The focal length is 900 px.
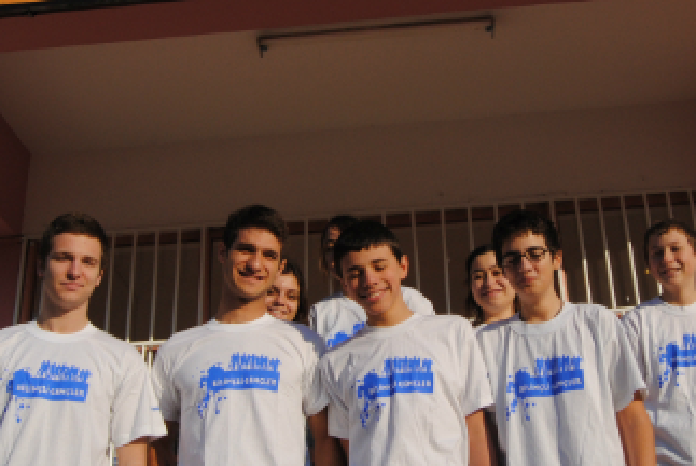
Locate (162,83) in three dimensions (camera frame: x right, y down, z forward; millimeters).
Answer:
(-981, -797, 4795)

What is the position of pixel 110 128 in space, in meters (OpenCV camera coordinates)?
(-1.35, -0.60, 5.19)

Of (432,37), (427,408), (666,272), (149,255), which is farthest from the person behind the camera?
(149,255)

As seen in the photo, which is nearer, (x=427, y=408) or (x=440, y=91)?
(x=427, y=408)

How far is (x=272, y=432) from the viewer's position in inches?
96.8

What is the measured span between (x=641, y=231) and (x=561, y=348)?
3.13 meters

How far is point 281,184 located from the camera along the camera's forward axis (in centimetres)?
515

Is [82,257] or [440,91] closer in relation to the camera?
[82,257]

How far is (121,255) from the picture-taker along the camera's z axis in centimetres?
555

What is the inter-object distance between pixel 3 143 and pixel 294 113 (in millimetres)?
1615

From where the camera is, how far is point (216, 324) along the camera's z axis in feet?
8.81

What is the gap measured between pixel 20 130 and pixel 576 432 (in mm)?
3820

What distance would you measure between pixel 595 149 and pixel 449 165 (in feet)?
2.69

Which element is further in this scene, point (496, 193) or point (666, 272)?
point (496, 193)

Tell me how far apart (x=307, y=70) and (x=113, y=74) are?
1003 millimetres

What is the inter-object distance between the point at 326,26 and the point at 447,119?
42.9 inches

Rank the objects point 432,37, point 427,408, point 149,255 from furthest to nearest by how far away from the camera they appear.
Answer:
point 149,255 > point 432,37 > point 427,408

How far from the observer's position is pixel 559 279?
4.64m

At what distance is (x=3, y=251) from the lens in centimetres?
516

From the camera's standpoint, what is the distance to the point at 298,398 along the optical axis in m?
2.57

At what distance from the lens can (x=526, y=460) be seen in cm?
257

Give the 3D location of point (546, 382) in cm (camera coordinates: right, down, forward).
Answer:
(58, 44, 264)

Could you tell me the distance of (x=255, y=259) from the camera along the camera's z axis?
2.65m
